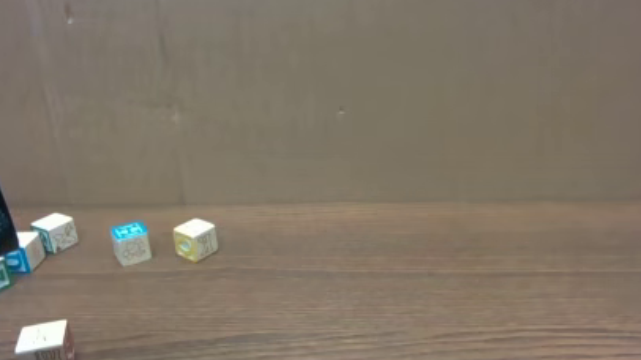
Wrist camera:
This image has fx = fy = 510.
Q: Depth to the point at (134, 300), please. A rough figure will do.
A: 44 cm.
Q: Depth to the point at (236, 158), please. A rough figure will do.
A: 62 cm.
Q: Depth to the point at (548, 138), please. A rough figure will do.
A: 61 cm.
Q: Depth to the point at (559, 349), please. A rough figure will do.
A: 37 cm.
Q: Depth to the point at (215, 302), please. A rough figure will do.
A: 44 cm.
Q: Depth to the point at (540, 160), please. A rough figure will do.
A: 62 cm.
